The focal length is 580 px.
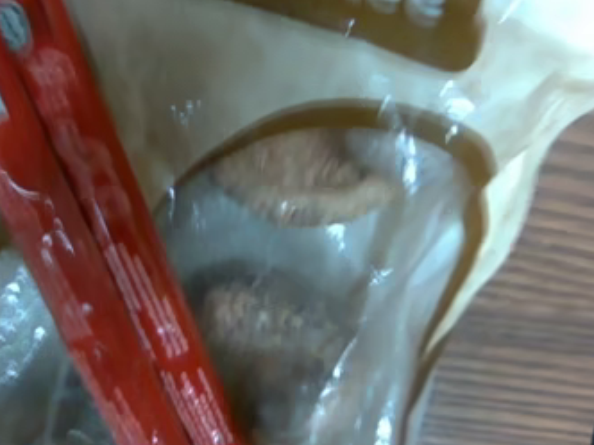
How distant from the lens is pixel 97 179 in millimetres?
98

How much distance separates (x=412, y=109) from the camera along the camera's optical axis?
10.3cm

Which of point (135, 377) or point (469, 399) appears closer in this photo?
point (135, 377)

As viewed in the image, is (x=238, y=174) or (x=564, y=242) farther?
(x=564, y=242)

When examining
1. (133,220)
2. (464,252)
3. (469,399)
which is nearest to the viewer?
(133,220)

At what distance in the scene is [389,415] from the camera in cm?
13.2

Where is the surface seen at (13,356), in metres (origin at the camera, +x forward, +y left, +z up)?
(0.120, 0.060, -0.028)

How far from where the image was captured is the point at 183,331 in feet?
0.342

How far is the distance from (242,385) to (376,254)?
0.037 meters

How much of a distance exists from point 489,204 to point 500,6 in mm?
39

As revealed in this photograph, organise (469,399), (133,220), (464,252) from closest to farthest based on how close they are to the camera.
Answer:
(133,220), (464,252), (469,399)

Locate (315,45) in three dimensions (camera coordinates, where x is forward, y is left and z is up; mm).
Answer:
(100, -3, 31)

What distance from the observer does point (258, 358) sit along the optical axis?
11.6cm

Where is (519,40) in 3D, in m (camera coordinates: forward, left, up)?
(0.104, -0.040, 0.033)

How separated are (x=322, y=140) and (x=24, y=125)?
0.169ft

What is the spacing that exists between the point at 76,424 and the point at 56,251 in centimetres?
4.1

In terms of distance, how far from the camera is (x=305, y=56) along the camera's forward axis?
0.101 m

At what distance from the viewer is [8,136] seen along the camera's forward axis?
98 millimetres

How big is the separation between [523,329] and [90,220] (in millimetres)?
108

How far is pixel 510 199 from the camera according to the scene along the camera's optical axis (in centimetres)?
12.7

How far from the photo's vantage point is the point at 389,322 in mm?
124

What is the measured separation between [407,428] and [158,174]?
8.6cm

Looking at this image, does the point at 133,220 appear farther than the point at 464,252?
No
